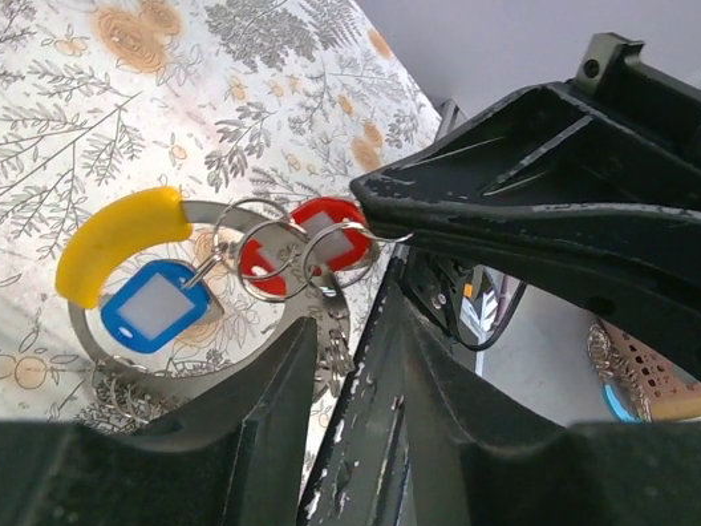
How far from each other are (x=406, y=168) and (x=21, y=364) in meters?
0.16

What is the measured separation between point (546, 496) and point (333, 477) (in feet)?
0.87

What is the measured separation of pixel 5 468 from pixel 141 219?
126mm

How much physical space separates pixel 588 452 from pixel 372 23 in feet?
2.32

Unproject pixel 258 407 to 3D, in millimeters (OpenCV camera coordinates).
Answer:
(-15, 23, 84)

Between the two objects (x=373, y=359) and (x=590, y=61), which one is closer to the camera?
(x=590, y=61)

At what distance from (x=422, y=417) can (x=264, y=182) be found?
278 mm

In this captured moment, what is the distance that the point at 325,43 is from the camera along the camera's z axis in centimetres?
50.6

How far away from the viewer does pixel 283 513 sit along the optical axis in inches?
3.67

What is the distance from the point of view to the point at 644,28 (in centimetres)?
59.8

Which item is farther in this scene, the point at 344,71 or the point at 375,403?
the point at 344,71

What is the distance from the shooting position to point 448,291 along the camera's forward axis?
1.474ft

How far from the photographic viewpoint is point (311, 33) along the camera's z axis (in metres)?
0.49

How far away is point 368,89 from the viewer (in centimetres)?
53.5

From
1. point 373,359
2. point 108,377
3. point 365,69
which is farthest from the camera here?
point 365,69

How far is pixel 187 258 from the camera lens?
0.909 ft

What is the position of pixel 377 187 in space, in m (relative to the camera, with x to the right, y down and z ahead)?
(0.008, -0.021, 0.143)

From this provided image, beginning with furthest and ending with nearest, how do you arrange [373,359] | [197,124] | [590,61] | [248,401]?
[373,359]
[197,124]
[590,61]
[248,401]

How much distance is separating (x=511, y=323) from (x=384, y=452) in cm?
28.0

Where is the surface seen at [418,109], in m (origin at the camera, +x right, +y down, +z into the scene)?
(0.082, -0.184, 0.616)

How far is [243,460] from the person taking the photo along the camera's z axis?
2.50 inches

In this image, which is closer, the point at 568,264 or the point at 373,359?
the point at 568,264

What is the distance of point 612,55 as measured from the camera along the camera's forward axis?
0.16m
